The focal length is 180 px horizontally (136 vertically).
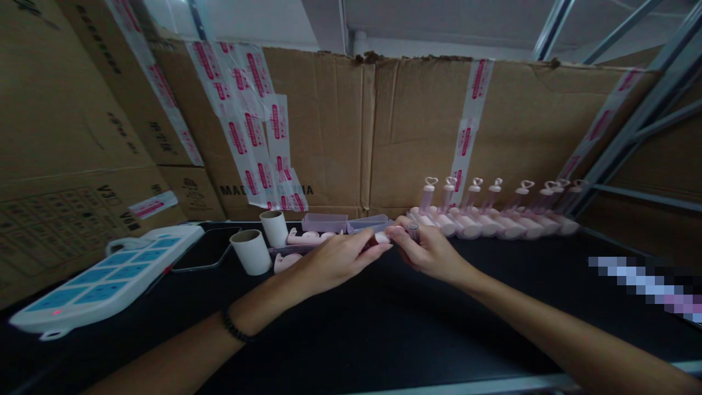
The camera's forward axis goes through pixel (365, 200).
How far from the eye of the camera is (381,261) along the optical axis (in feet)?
1.204

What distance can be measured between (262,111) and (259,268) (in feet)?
1.327

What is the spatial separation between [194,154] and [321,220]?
0.342 m

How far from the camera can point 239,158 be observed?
0.419 m

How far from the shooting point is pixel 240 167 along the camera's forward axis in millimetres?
432

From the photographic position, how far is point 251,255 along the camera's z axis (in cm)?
29.8

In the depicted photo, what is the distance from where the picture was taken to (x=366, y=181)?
1.576 feet

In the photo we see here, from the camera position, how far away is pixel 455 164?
0.483 metres

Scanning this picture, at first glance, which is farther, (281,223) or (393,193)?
(393,193)

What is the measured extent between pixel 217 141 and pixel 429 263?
52.0cm

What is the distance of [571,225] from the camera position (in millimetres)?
477

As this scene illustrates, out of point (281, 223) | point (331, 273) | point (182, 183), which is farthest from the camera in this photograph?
point (182, 183)

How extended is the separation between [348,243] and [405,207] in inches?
14.01

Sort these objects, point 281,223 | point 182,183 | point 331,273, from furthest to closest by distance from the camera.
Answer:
1. point 182,183
2. point 281,223
3. point 331,273

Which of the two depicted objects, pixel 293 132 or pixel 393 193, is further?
pixel 393 193

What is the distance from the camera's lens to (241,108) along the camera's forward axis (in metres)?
0.362

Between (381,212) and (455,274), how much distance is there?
0.340 meters

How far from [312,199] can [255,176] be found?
15.7 centimetres

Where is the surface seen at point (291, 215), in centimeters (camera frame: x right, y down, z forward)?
(-21.4, 5.9, 51.4)

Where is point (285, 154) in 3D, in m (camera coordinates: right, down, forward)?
(-0.189, -0.142, 0.420)

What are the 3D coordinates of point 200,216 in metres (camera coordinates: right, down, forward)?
(-0.461, 0.059, 0.497)

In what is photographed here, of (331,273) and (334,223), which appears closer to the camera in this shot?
(331,273)

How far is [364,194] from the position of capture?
0.501m
